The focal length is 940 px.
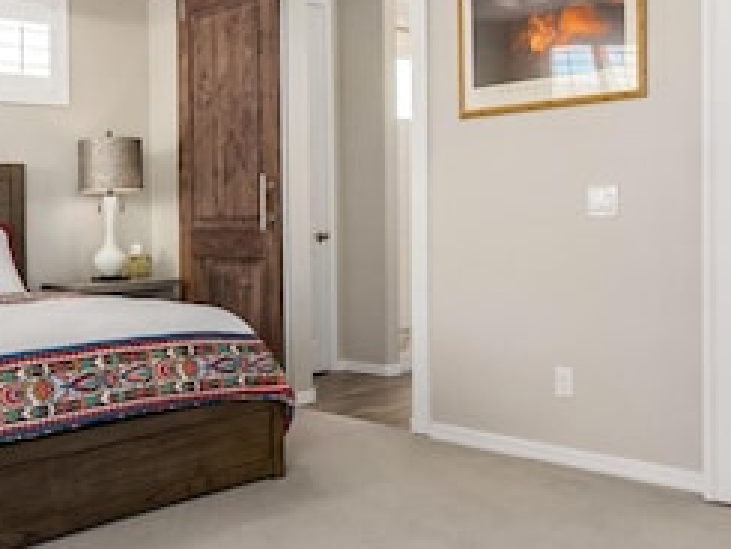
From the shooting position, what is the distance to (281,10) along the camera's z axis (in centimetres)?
500

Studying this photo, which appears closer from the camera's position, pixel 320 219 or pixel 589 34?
pixel 589 34

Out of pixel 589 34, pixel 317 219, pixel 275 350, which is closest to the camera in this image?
pixel 589 34

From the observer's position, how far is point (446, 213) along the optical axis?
4.41m

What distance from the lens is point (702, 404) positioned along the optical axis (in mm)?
3650

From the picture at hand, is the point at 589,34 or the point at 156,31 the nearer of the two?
the point at 589,34

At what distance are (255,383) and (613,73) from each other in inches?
72.9

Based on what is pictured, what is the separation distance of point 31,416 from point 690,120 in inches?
101

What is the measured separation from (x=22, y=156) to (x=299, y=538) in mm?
3138

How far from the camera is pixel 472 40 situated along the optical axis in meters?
4.22

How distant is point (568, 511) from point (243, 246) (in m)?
2.43

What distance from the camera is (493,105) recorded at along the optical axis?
4.17 m

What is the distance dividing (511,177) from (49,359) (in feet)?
7.02

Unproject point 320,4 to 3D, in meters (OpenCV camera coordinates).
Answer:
(-0.31, -1.82, 6.21)

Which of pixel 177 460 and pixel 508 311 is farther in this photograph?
pixel 508 311

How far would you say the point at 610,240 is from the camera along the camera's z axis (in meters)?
3.87

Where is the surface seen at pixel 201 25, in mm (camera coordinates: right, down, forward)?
(-975, -1475, 5391)

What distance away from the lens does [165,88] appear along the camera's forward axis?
18.8 ft

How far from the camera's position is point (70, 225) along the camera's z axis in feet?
17.9

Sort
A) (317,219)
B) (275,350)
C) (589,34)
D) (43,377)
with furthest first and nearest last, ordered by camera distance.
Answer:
1. (317,219)
2. (275,350)
3. (589,34)
4. (43,377)

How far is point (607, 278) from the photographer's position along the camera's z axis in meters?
3.89

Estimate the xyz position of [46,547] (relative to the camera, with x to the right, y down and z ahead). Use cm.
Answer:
(-103, 87, 296)

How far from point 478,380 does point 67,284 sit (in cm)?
235
